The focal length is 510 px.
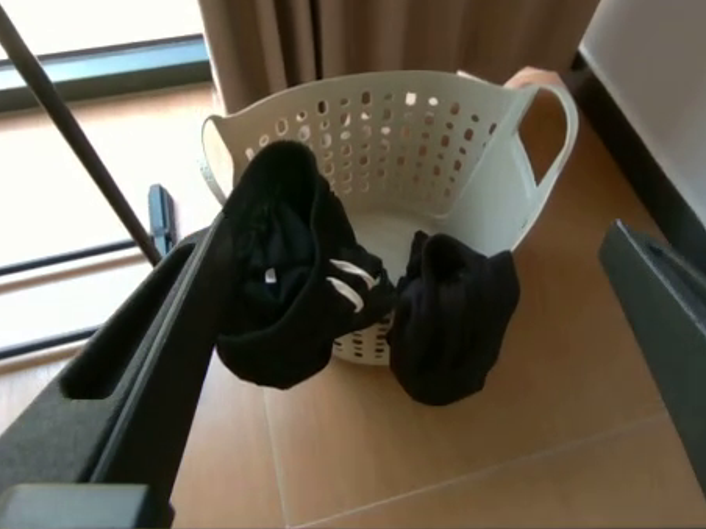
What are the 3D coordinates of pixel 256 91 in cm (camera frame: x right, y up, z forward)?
(-20.3, 36.8, 108.9)

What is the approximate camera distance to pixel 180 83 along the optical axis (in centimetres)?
125.9

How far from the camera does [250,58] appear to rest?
101.9 cm

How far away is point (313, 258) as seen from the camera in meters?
0.556

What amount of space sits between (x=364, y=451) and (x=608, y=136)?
3.135ft

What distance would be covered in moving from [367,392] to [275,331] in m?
0.423

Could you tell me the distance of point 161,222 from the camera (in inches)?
39.92

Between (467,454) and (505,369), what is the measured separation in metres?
0.174

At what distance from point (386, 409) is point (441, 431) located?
99mm

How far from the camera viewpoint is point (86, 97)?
47.97 inches

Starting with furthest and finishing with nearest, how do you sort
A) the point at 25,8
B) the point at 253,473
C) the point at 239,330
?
1. the point at 25,8
2. the point at 253,473
3. the point at 239,330

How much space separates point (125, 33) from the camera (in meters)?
1.256

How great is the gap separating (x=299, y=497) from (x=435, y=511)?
0.211 metres

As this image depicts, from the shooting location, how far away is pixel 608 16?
1139mm

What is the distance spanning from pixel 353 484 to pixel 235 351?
394 millimetres

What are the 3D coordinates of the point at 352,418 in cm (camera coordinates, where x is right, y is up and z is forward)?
(-0.1, -26.1, 85.9)

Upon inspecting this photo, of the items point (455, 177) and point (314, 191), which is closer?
point (314, 191)

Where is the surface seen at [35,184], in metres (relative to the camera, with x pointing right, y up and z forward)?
(-0.659, 0.166, 1.086)

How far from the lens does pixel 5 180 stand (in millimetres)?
1091

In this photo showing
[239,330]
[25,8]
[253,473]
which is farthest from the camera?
[25,8]

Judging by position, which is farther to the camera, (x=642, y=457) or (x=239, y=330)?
(x=642, y=457)

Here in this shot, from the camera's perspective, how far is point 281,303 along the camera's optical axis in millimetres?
545

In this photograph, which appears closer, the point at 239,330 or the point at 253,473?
the point at 239,330
